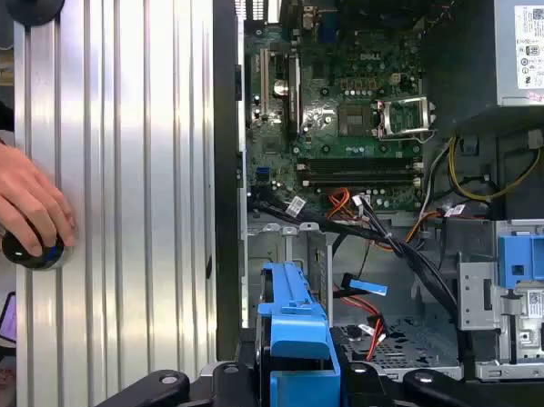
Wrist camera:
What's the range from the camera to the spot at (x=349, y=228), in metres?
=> 0.407 m
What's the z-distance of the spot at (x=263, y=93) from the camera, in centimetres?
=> 45.4 cm
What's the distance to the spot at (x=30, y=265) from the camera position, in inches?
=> 17.0 in
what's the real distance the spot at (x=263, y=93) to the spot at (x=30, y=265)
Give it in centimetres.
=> 35.7 cm
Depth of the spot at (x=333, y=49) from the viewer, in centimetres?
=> 47.2 cm
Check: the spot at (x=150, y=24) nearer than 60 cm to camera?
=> Yes
